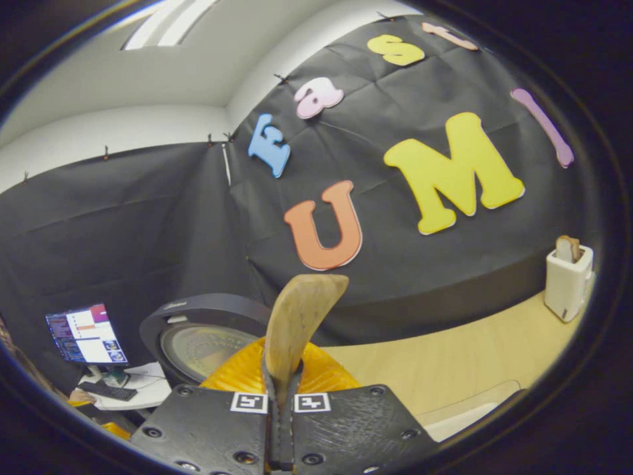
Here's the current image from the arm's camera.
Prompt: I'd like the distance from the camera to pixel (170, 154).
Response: 97.4 centimeters

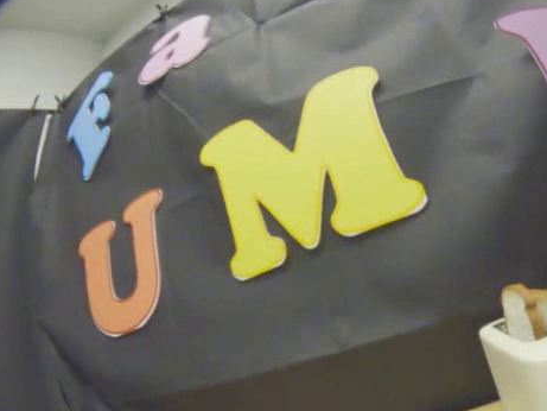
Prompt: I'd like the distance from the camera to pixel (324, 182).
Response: 62.4 centimeters

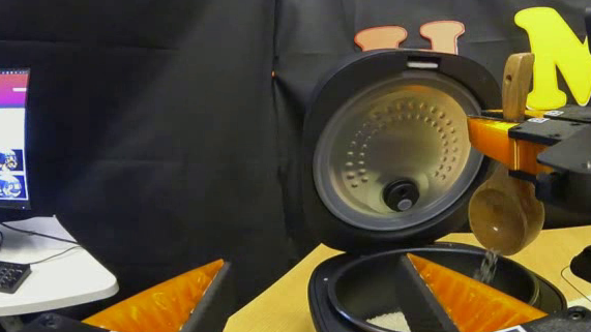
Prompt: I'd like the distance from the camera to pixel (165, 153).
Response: 84.9 centimeters

